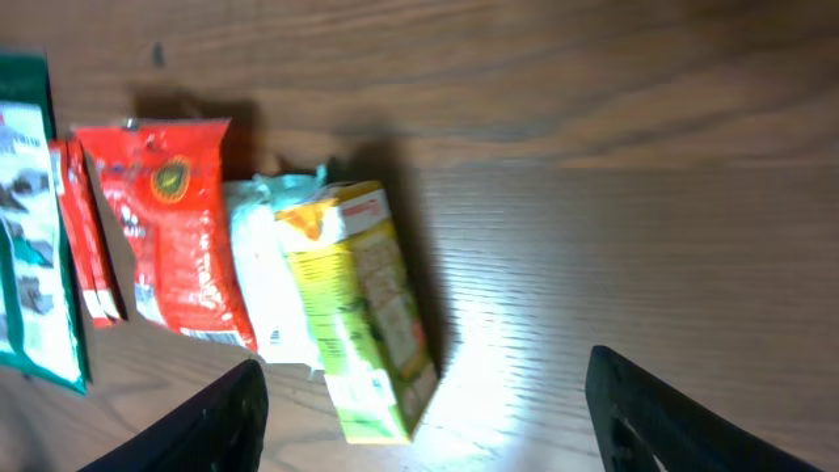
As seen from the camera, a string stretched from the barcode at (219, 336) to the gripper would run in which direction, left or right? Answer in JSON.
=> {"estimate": "right"}
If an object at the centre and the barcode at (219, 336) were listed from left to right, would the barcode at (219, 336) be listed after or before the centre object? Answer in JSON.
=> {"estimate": "before"}
